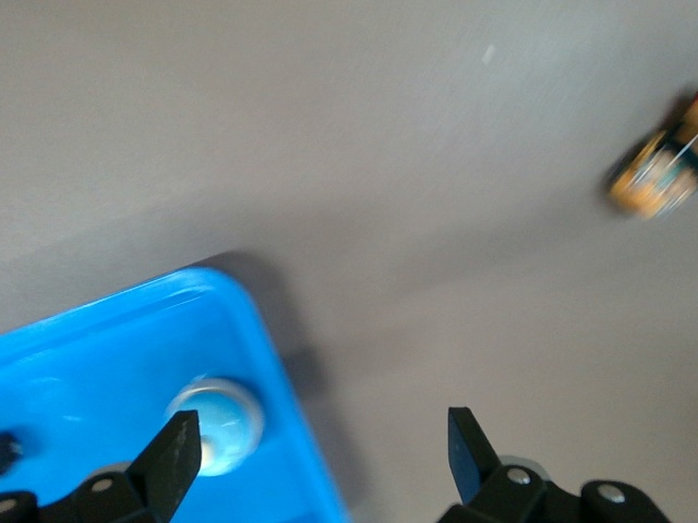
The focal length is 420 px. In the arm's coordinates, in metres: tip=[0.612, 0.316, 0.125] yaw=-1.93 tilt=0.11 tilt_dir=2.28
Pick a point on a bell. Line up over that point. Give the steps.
Bell: at (215, 423)
Where the gripper would land: (343, 310)
Error right in the picture: about -0.082 m
Error up in the picture: about -0.064 m
Picture right, in the arm's axes = (cos(yaw), sin(yaw)) = (cos(-1.93), sin(-1.93)) = (-0.352, -0.936)
Picture up, in the arm's axes = (-sin(yaw), cos(yaw)) = (0.936, -0.352)
Move = error right * picture right + error up * picture up = -0.082 * (-0.352, -0.936) + (-0.064) * (0.936, -0.352) = (-0.031, 0.099) m
Target = tip + move = (0.612, 0.316) + (-0.031, 0.099) = (0.581, 0.415) m
Distance to move = sqrt((-0.031)^2 + 0.099^2) = 0.104 m
Already lined up (within 0.02 m)? 0.104 >= 0.02, so no
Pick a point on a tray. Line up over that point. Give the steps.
Tray: at (110, 349)
Where the gripper would land: (343, 310)
Error right in the picture: about -0.165 m
Error up in the picture: about -0.027 m
Picture right, in the arm's axes = (cos(yaw), sin(yaw)) = (cos(-1.93), sin(-1.93)) = (-0.352, -0.936)
Picture up, in the arm's axes = (-sin(yaw), cos(yaw)) = (0.936, -0.352)
Move = error right * picture right + error up * picture up = -0.165 * (-0.352, -0.936) + (-0.027) * (0.936, -0.352) = (0.033, 0.164) m
Target = tip + move = (0.612, 0.316) + (0.033, 0.164) = (0.645, 0.480) m
Distance to move = sqrt(0.033^2 + 0.164^2) = 0.167 m
Already lined up (within 0.02 m)? 0.167 >= 0.02, so no
